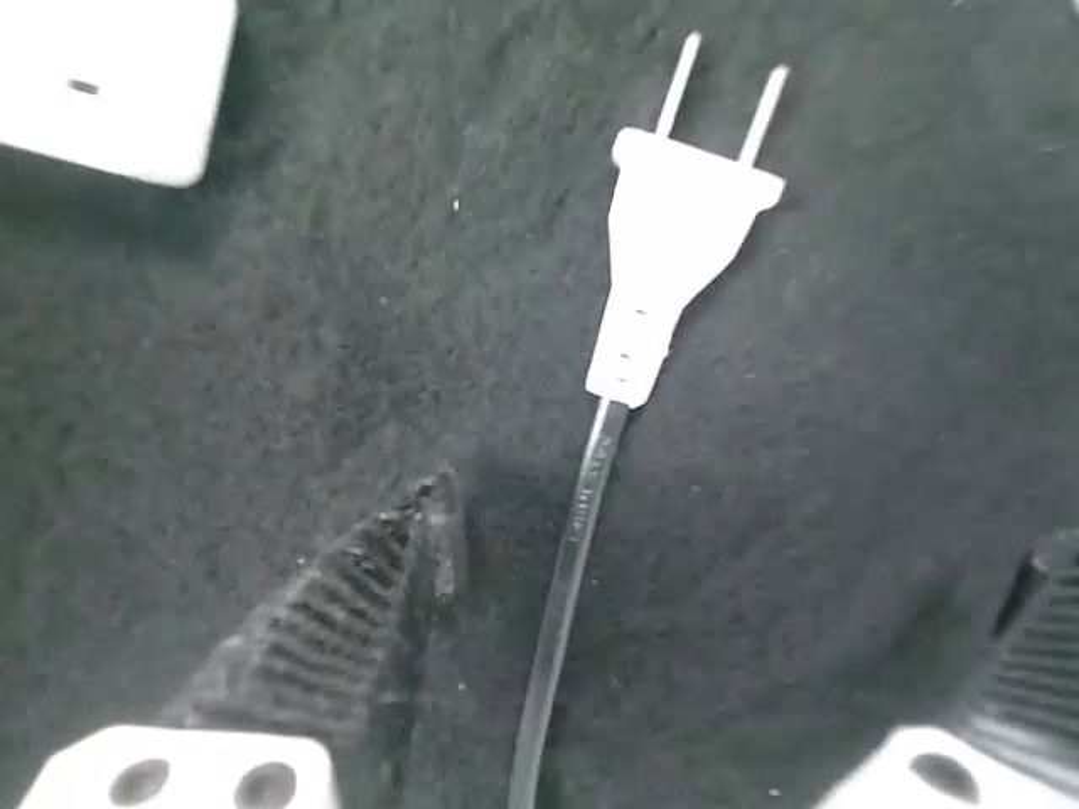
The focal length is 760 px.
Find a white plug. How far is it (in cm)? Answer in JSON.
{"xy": [687, 203], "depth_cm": 11.9}
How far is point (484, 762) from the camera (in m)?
0.138
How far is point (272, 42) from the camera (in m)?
0.112
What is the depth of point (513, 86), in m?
0.115
